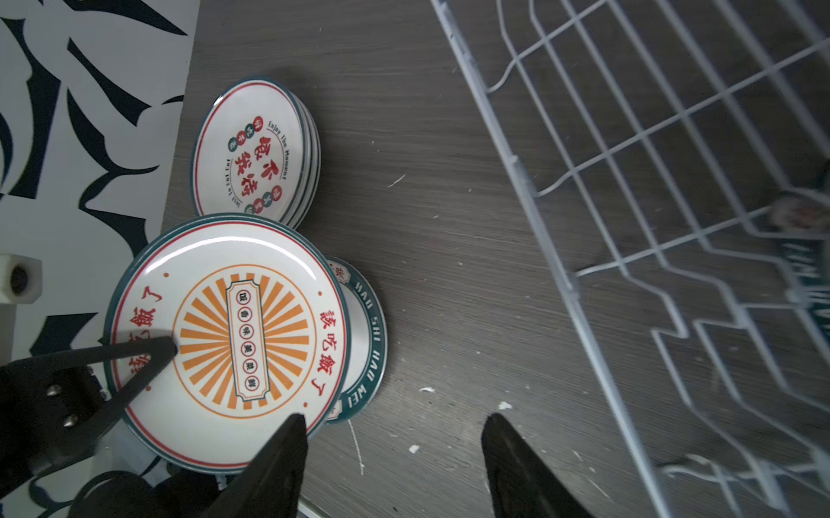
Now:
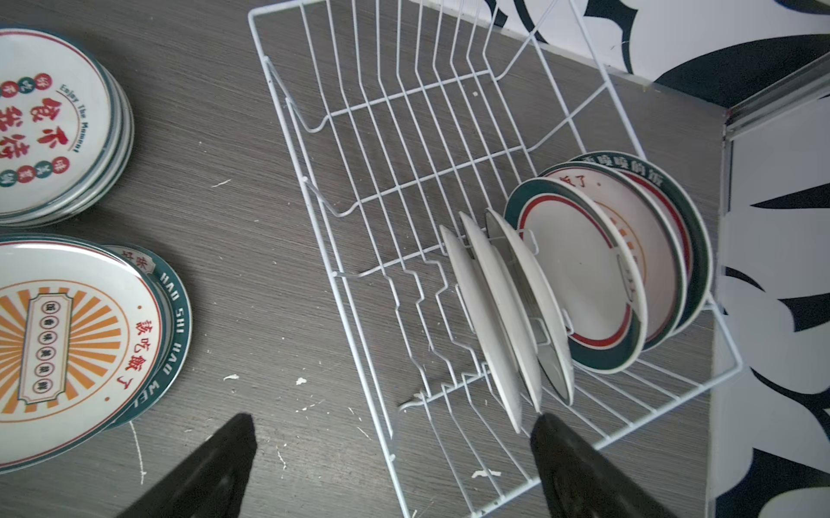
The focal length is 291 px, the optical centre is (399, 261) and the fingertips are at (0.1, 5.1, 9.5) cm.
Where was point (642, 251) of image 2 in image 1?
out of view
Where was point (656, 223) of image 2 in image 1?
out of view
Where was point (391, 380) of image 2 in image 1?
[642, 425]
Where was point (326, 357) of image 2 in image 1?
[535, 381]
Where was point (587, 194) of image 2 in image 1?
out of view
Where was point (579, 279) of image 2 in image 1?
out of view
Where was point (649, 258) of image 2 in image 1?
out of view
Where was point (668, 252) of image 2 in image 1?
out of view
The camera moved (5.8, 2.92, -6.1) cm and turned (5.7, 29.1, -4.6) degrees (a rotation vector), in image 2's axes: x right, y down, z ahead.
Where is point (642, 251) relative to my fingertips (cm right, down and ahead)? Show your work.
In image 1: out of view, so can't triangulate
Estimated depth ≈ 21.9 cm
Right of the camera = (x - centre x) × depth / focal length = (642 - 399) × 21.9 / 291 = 18.3 cm
Down from the camera = (y - centre y) × depth / focal length = (251 - 261) × 21.9 / 291 = -0.8 cm
Offset = (right, down, depth) - fingertips = (18.3, -0.8, 21.9) - (0.1, 5.1, 9.5) = (18.2, -5.9, 12.4) cm
Between the fingers? no
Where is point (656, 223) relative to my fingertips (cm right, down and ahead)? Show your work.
In image 1: out of view, so can't triangulate
Estimated depth ≈ 21.4 cm
Right of the camera ≈ 19.0 cm
Down from the camera ≈ -2.6 cm
Offset = (right, down, depth) - fingertips = (19.0, -2.6, 21.4) - (0.1, 5.1, 9.5) = (18.9, -7.7, 11.9) cm
Between the fingers? no
